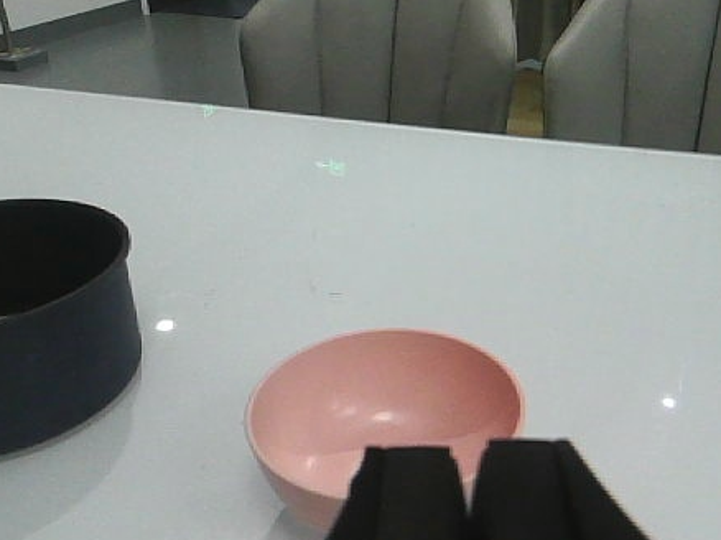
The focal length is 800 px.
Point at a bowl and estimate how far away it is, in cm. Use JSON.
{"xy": [382, 387], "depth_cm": 44.6}
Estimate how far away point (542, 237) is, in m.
0.68
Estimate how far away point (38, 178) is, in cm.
80.7
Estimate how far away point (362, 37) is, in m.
1.34
